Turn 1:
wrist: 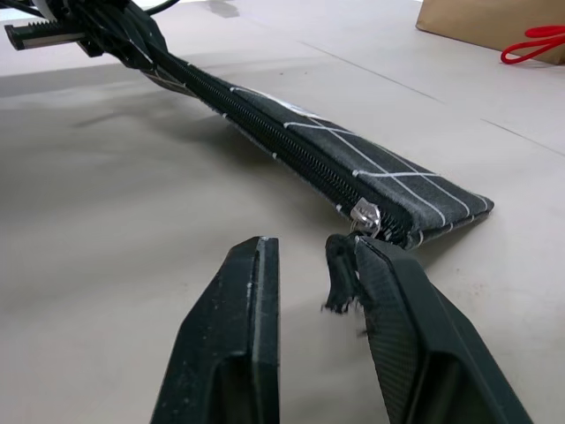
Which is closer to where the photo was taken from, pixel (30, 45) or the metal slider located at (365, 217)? metal slider located at (365, 217)
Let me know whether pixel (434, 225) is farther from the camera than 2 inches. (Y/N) Y
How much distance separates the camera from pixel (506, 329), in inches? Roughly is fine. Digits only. 5
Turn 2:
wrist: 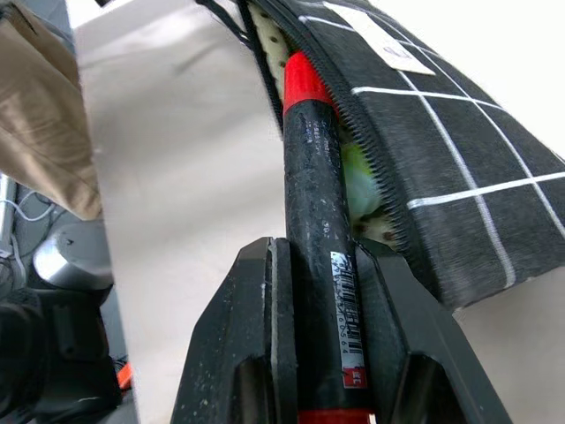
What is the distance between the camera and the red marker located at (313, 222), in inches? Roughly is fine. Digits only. 3
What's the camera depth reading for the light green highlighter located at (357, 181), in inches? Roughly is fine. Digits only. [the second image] 4
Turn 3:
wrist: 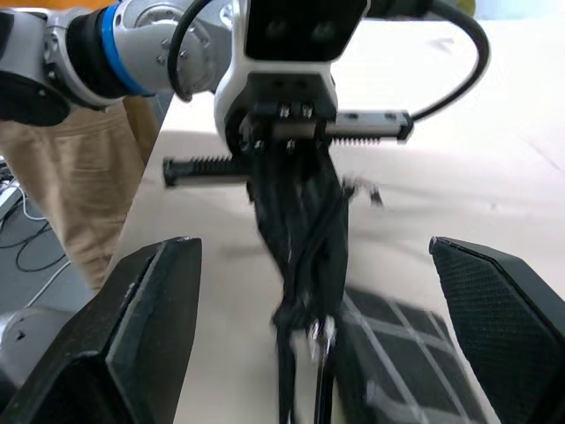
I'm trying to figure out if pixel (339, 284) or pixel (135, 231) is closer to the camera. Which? pixel (339, 284)
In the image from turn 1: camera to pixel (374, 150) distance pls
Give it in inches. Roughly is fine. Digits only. 7
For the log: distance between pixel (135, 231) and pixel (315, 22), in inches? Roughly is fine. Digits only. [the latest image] 8
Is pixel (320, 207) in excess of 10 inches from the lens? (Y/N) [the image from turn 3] N
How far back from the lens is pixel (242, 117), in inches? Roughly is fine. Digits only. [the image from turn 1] 7
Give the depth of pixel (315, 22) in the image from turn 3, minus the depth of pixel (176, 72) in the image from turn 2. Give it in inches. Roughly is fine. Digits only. -6
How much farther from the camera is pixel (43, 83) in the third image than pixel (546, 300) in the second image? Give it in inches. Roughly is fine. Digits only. 4
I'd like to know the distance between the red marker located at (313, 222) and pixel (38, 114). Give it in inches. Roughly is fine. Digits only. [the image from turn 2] 31
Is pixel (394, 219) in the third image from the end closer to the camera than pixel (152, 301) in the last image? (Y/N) N
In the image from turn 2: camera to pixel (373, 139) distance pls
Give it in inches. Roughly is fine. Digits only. 4
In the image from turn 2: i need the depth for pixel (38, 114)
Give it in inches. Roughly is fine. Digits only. 27
